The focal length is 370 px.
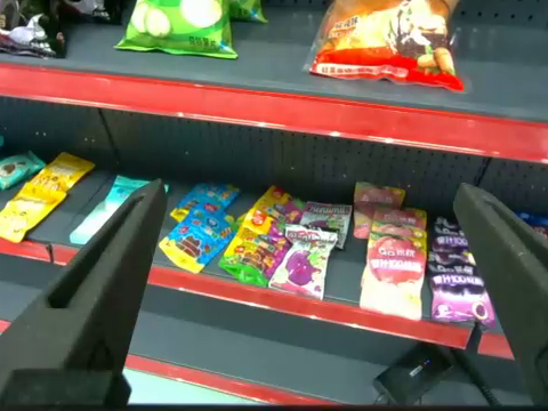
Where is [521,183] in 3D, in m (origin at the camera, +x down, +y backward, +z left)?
(-0.045, -0.758, -0.514)

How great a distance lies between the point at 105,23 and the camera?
0.604 meters

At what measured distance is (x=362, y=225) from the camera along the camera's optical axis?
2.660 ft

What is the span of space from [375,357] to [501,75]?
2.536 feet

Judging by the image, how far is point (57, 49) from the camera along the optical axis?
0.507 meters

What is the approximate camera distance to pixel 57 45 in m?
0.509

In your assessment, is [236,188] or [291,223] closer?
[291,223]

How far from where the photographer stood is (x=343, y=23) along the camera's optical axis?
1.484 feet

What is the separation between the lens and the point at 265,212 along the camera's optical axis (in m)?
0.835

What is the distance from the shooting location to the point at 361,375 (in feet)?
3.127

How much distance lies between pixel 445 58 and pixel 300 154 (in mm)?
455

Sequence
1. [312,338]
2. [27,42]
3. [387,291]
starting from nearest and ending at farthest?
[27,42]
[387,291]
[312,338]

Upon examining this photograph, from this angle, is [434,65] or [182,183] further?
[182,183]

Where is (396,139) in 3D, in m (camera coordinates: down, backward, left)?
(-0.072, -0.414, -0.138)

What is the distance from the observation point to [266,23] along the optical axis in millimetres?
597

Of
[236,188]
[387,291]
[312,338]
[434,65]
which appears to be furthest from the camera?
[312,338]

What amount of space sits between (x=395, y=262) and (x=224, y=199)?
402 millimetres

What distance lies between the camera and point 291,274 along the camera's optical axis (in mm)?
715

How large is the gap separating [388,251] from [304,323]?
0.430 metres

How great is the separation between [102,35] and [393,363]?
965 mm

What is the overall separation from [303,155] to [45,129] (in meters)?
0.690

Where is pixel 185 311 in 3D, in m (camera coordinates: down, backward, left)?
(0.311, -1.096, 0.256)
